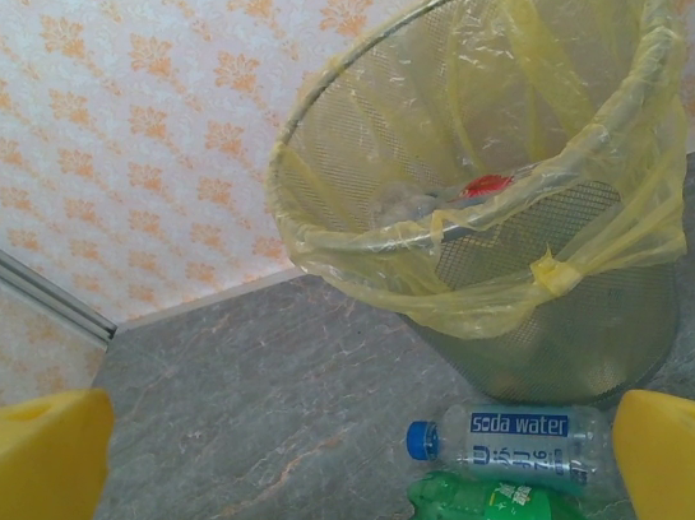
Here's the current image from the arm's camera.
(1) Say the green bottle near (455, 505) is blown leftward. Does it drift toward the edge or the middle of the image?
Solution: The middle
(2) Which way should the green bottle near (455, 505) slide to get closer to the centre of the photo, right or left?
Solution: Left
